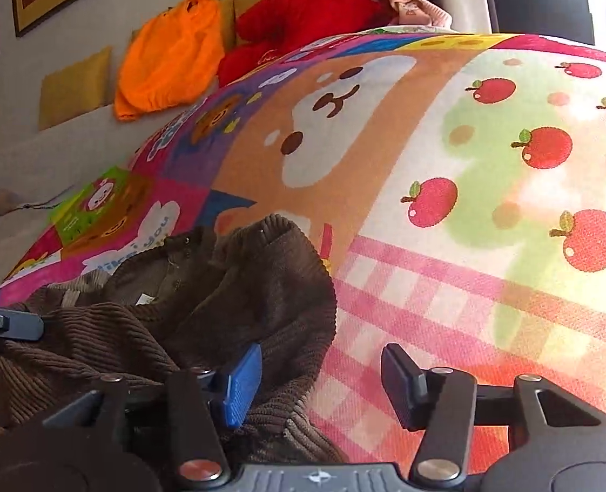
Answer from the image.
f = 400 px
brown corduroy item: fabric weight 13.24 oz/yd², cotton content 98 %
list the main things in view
brown corduroy fabric, cartoon-print cloth, orange fabric, red plush-looking item, yellow cushion, sofa, gripper jaws
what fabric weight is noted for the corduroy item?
13.24 oz/yd²
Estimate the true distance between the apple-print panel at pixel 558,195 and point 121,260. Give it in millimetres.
Looks like 413 millimeters.
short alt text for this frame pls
Gripper reaching towards crumpled corduroy on a cartoon-print surface
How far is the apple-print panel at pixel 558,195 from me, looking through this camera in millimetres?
About 141 millimeters from the camera.
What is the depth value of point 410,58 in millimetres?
Maybe 293 millimeters.
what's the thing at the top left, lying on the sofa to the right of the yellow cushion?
It's a bright orange piece of fabric, possibly a garment.
